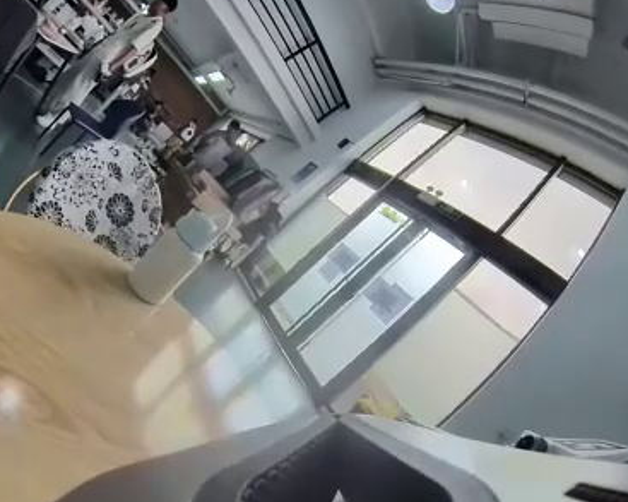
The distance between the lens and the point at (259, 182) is 3.74 m.
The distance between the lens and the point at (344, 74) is 4.37 m.
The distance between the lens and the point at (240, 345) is 2.83 m.
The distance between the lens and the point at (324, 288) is 3.14 m.
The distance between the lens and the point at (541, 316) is 1.87 m.
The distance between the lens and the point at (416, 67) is 3.88 m.
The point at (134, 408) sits 0.23 m from the camera.
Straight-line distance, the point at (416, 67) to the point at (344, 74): 1.28 m.
